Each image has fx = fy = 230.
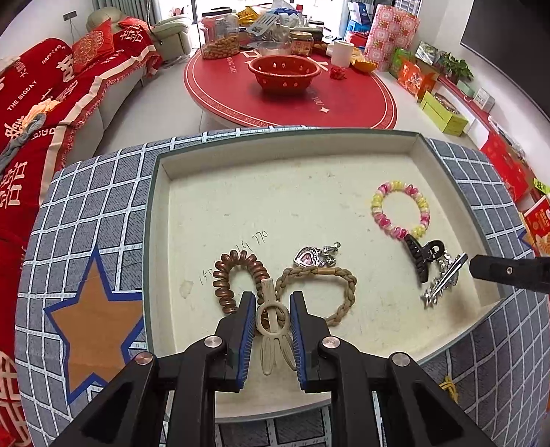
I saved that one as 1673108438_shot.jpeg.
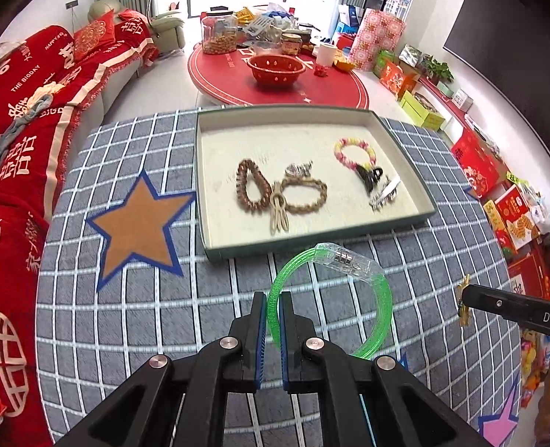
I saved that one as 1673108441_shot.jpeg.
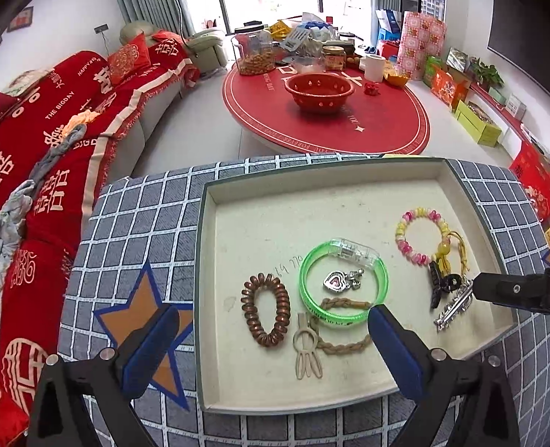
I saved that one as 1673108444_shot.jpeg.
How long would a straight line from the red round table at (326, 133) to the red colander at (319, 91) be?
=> 193 millimetres
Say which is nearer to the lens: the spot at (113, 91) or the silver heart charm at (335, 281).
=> the silver heart charm at (335, 281)
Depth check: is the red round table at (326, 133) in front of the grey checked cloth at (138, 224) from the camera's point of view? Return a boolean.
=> false
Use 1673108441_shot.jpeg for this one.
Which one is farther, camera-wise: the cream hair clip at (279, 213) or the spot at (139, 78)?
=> the spot at (139, 78)
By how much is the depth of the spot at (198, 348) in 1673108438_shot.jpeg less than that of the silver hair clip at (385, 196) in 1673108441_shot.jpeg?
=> 202 millimetres
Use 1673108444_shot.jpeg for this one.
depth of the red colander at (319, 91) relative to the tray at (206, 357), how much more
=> 429 millimetres
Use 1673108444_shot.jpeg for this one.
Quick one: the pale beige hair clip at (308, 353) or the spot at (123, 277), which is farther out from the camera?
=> the spot at (123, 277)
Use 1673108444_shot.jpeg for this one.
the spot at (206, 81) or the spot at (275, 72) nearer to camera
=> the spot at (275, 72)
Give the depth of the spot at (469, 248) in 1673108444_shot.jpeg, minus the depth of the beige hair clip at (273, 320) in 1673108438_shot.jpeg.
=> 51 millimetres
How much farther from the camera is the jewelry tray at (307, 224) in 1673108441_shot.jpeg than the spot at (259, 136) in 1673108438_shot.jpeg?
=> 48 millimetres
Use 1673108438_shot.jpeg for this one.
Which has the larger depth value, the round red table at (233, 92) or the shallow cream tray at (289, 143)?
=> the round red table
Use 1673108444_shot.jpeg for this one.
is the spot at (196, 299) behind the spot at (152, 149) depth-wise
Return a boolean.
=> false
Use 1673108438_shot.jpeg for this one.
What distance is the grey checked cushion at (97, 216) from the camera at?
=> 190 millimetres
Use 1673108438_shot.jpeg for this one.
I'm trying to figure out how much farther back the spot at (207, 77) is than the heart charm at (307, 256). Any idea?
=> 424 millimetres
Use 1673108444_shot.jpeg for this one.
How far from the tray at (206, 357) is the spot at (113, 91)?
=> 1695 millimetres
